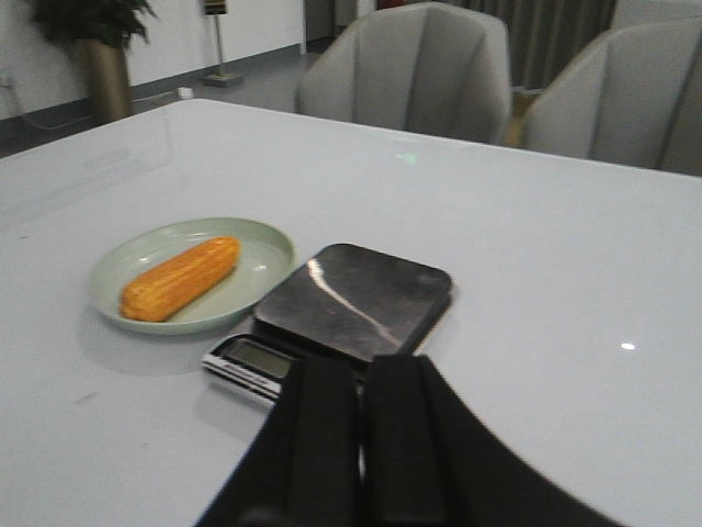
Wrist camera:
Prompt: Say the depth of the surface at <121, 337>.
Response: 0.486m

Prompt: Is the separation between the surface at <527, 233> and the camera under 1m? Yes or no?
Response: yes

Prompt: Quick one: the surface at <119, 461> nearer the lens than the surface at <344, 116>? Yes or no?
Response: yes

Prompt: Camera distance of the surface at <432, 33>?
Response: 1.197m

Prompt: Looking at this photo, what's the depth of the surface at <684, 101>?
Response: 0.997m

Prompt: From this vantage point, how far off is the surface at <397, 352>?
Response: 0.403m

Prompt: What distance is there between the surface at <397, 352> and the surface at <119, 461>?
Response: 0.207m

